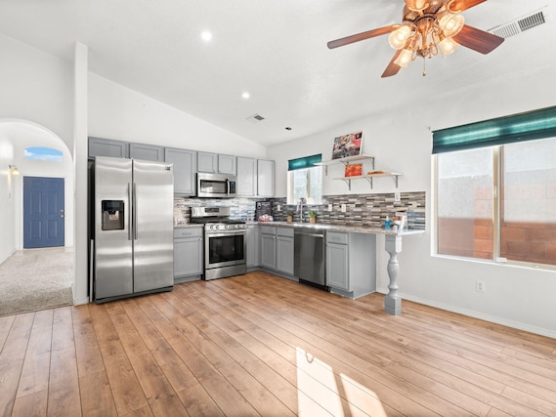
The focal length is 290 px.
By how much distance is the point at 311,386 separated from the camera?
1.98m

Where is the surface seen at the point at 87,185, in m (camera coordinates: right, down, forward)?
(-2.48, -0.30, 3.68)

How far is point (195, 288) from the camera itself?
4.23m

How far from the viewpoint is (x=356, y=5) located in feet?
7.60

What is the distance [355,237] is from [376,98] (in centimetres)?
180

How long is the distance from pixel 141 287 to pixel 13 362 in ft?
5.40

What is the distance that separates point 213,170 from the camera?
512cm

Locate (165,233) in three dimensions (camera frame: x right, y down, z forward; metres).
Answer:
(-1.62, 0.37, 4.09)

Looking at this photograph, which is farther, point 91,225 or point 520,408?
point 91,225

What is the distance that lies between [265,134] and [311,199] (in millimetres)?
1532

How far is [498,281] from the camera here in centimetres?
304

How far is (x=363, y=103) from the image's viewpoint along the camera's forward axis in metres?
3.82

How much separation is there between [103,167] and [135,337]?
7.10 feet

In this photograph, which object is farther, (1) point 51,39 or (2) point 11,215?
(2) point 11,215

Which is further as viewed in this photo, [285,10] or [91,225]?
[91,225]

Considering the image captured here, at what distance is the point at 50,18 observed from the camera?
3.20 meters

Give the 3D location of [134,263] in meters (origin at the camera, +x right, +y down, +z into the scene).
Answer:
(-1.93, 0.74, 3.82)

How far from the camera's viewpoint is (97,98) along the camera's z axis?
170 inches

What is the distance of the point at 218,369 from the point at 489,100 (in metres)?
3.72

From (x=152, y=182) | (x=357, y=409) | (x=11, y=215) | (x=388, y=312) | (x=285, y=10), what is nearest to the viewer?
(x=357, y=409)

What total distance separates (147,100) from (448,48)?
4474 mm

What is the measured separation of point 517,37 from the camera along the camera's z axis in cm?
244

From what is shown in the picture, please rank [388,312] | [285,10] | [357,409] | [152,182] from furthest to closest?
[152,182]
[388,312]
[285,10]
[357,409]
